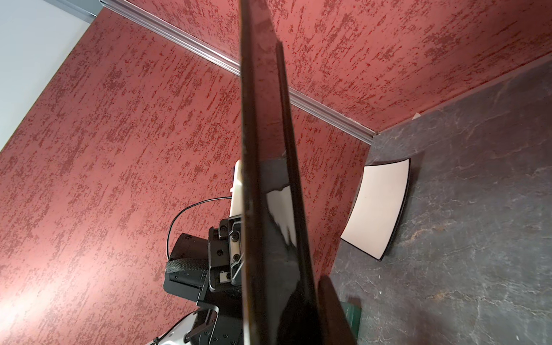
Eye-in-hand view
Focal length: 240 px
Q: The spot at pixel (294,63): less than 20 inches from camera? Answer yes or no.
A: No
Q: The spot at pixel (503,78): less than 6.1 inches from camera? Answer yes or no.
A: No
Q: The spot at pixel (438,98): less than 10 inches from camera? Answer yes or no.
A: No
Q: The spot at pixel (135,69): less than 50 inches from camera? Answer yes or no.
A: Yes
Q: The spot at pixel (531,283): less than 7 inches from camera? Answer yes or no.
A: No
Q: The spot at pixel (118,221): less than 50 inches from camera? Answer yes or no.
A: Yes
